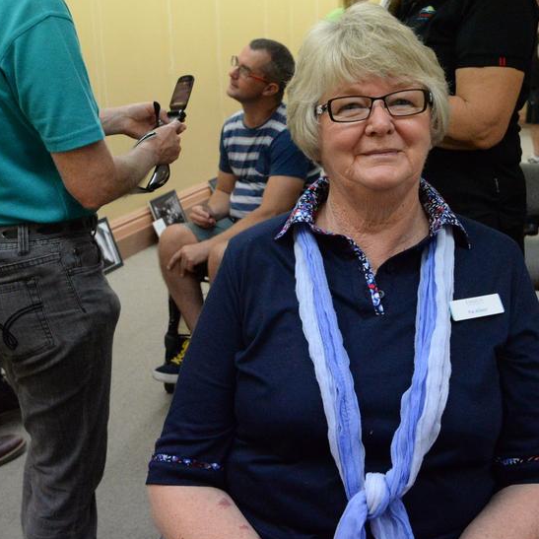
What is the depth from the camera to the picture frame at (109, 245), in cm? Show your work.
Edges: (100, 218), (115, 270)
Real span across the line of sight ≈ 34.2 cm
Apparent span = √((115 - 100)² + (270 - 218)²) = 54 px
Focal length ≈ 720 px
Depth = focal length × real span / apparent span = 720 × 34.2 / 54 = 456.0 cm
